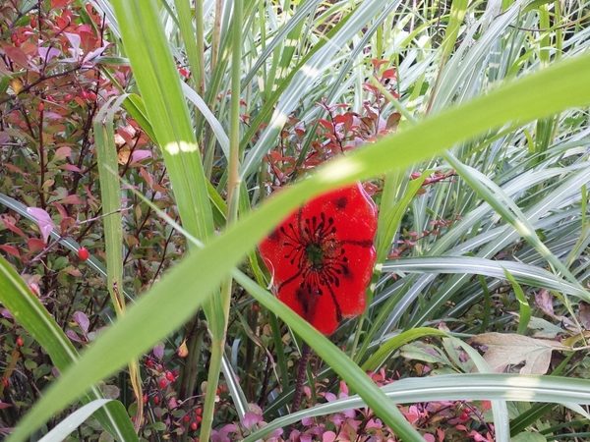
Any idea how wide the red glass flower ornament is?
approx. 8.1 cm
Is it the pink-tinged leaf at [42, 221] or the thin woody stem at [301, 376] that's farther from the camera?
the thin woody stem
